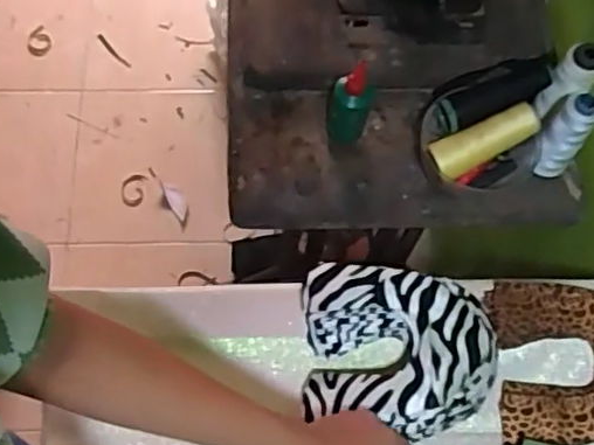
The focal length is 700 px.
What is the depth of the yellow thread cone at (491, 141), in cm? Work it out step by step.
Endpoints: (436, 166), (537, 115)
True size ≈ 11.7 cm
Size in the image = √((537 − 436)² + (166 − 115)²) = 113 px
Distance = focal length × true size ÷ size in the image = 700 × 11.7 ÷ 113 = 72.5 cm
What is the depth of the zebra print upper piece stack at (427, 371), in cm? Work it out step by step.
Endpoints: (308, 345), (497, 345)
True size ≈ 18.0 cm
Size in the image = 497 − 308 = 189 px
Distance = focal length × true size ÷ size in the image = 700 × 18.0 ÷ 189 = 66.7 cm
